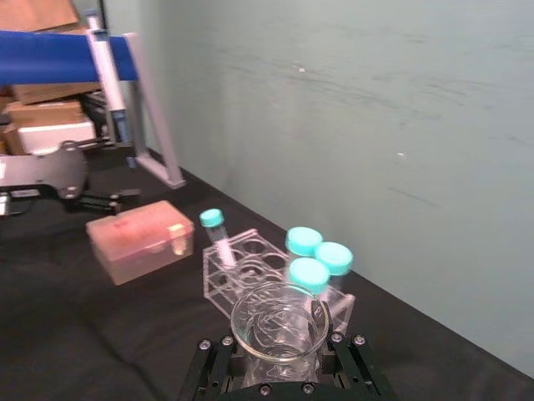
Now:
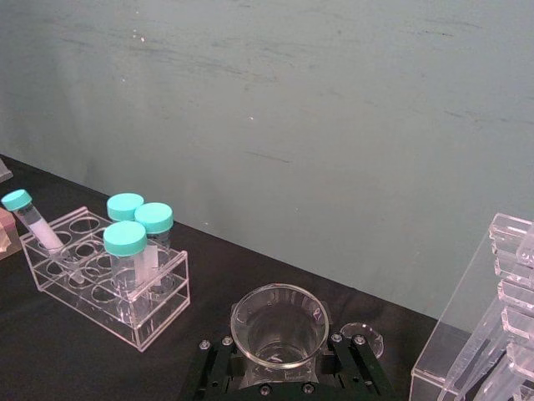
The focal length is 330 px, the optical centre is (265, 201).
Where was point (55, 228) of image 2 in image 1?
[230, 246]
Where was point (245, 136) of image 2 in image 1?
[391, 172]
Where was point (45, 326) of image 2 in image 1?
[211, 333]
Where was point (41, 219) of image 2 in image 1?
[224, 237]
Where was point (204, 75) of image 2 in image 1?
[357, 107]
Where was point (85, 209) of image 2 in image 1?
[253, 231]
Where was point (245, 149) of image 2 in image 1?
[388, 184]
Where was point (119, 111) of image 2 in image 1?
[267, 132]
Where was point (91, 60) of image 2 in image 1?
[251, 85]
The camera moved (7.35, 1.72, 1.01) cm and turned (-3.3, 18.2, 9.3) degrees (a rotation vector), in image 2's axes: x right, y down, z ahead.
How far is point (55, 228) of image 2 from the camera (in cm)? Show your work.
In image 1: (230, 246)
Lens distortion: small
Without the rotation = (230, 246) rotated by (3.3, -18.2, -9.3) degrees = (125, 244)
Parallax in x = 125 - 55 = 70 px
Pixels from centre = 125 - 265 = -140 px
Depth = (focal length · move right - pixels from centre · move ahead) / parallax = (330 · 7.35 - (-140) · 1.01) / 70 = (2425.5 - (-141.4)) / 70 = 2566.9 / 70 = 36.7 cm
